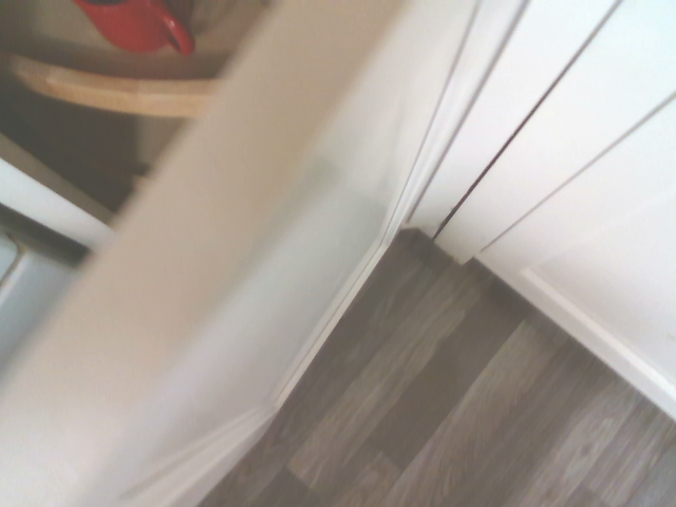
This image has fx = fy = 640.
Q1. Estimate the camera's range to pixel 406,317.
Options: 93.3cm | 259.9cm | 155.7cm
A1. 93.3cm

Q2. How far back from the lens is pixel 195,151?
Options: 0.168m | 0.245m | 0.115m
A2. 0.115m

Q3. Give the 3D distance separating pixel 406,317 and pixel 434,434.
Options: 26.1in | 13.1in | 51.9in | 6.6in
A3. 6.6in

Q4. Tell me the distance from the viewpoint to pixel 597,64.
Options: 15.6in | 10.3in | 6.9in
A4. 15.6in

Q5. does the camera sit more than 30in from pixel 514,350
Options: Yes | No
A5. Yes

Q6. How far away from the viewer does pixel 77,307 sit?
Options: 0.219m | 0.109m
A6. 0.109m

